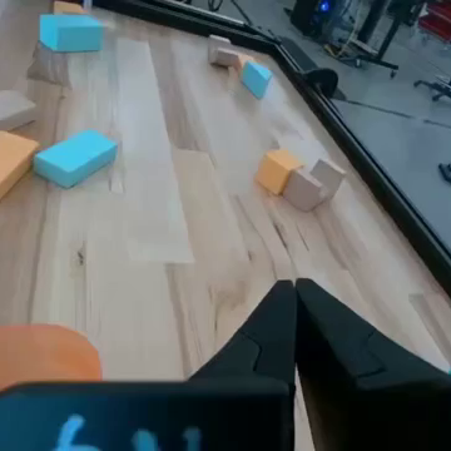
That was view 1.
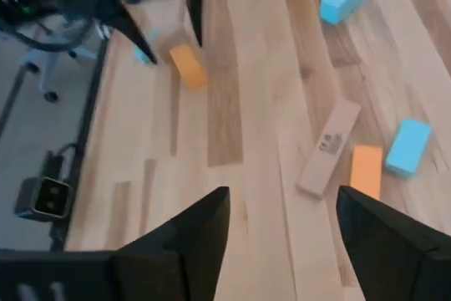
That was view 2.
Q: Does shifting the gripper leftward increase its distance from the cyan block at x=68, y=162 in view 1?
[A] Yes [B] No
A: B
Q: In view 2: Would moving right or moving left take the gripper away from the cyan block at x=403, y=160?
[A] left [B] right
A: A
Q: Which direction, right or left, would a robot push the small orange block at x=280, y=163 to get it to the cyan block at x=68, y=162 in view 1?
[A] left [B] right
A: A
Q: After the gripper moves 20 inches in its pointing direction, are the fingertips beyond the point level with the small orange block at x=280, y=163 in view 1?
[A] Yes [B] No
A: A
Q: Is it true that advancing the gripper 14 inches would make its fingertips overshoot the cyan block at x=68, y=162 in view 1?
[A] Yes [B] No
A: A
